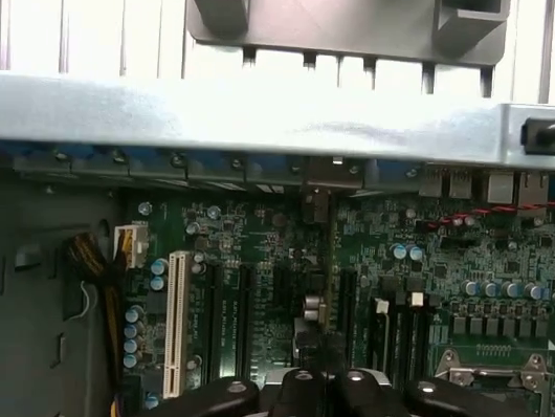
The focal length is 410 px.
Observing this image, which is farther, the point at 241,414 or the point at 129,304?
the point at 129,304

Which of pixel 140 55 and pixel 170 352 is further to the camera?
pixel 140 55

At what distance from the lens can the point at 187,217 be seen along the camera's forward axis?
25.4 centimetres

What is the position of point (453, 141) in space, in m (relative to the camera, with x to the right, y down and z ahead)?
(0.045, -0.017, 0.103)

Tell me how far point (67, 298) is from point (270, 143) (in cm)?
15.4

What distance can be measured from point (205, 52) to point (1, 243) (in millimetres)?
175

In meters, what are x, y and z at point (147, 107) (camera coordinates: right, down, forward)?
(-0.032, -0.025, 0.104)

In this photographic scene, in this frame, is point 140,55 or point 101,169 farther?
point 140,55

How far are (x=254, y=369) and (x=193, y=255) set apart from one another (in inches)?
3.14

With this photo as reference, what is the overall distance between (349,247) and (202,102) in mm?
168

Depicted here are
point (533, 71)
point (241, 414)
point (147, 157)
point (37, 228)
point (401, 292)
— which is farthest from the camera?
point (533, 71)

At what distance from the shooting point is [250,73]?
27.4 cm

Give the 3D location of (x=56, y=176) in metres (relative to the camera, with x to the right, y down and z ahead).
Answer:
(-0.086, -0.012, 0.164)

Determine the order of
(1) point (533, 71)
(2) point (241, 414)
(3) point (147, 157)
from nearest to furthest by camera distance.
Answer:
(2) point (241, 414) → (3) point (147, 157) → (1) point (533, 71)

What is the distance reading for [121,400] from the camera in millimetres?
233

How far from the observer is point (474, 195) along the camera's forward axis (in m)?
0.23

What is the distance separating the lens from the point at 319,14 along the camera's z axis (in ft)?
0.88

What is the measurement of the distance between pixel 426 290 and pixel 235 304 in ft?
0.39

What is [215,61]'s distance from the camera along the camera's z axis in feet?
0.90

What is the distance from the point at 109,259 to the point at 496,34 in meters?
0.28

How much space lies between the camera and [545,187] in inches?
8.61

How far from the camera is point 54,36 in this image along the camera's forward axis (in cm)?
27.5

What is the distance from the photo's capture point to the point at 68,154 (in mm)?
142
